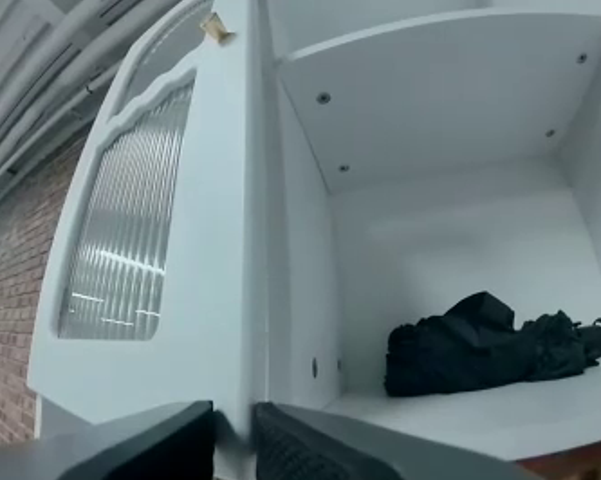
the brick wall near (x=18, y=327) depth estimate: 71.8 centimetres.
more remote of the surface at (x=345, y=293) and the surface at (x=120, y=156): The surface at (x=345, y=293).
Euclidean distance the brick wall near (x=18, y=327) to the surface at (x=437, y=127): 146.5 centimetres.
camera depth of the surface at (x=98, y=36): 84.1 centimetres.
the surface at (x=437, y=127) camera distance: 33.7 centimetres.
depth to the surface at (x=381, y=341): 34.4 centimetres.
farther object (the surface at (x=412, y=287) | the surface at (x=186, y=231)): The surface at (x=412, y=287).
